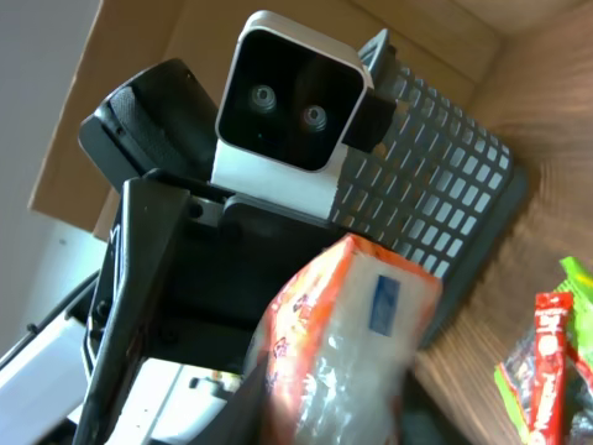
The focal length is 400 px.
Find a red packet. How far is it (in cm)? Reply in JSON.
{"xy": [554, 303], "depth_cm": 38.0}
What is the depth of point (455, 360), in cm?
53.1
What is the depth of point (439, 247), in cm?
55.1
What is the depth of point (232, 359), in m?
0.158
